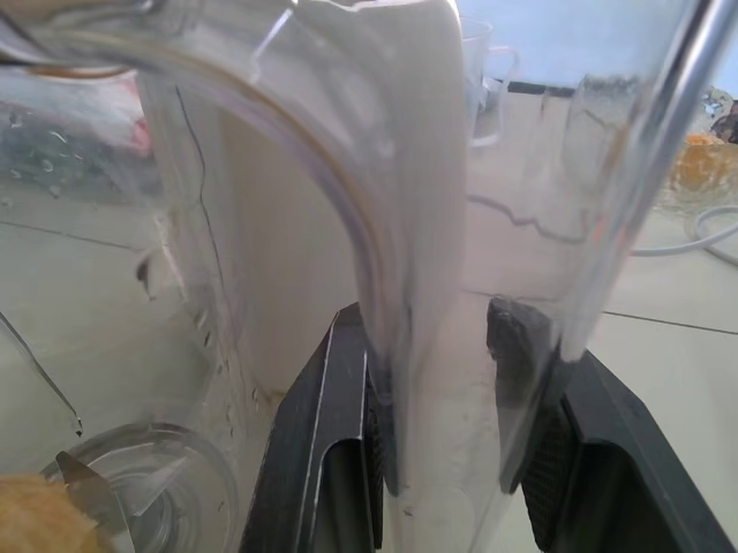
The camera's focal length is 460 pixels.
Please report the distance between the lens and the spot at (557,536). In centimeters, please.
approximately 6.8 cm

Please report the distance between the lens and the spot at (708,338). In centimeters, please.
approximately 24.6 cm

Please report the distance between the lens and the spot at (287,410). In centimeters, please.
approximately 6.3 cm

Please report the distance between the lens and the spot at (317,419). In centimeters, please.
approximately 6.2 cm

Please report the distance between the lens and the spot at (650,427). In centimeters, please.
approximately 6.4 cm

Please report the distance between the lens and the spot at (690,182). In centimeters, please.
approximately 36.1 cm

